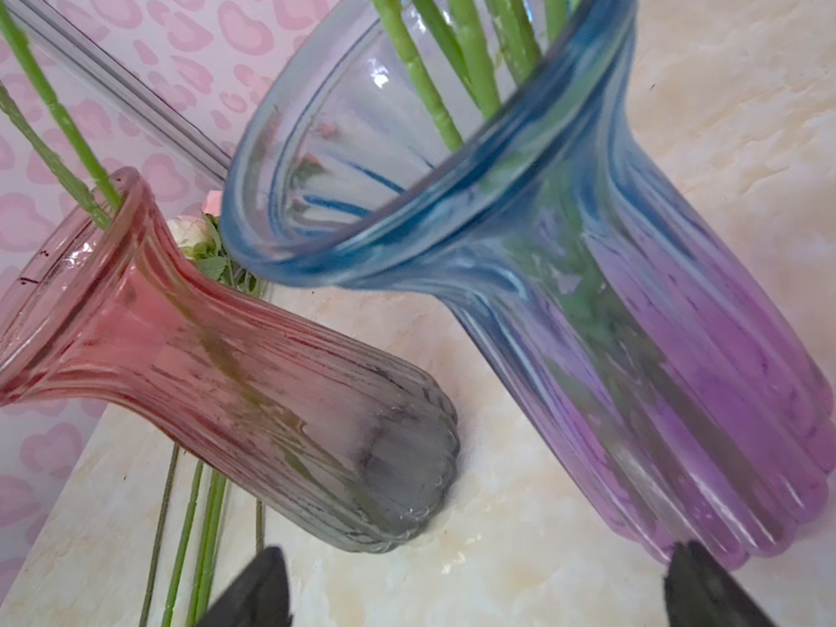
fingertip-to-vase at (313, 418) lateral offset (inches; positive means left) = 2.9
fingertip plane to the vase at (313, 418) (inches) = 5.5
